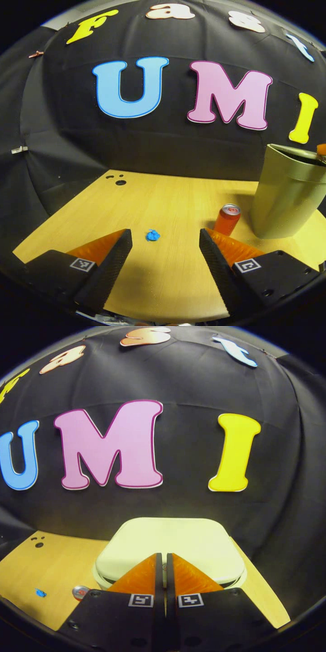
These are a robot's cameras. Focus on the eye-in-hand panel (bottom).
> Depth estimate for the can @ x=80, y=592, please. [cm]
23.5cm
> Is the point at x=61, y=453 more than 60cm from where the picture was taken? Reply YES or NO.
NO
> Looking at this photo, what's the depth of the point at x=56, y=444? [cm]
35.7cm
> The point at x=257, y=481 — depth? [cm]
45.8cm
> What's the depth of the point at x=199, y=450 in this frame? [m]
0.404m
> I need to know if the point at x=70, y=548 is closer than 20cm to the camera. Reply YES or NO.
NO
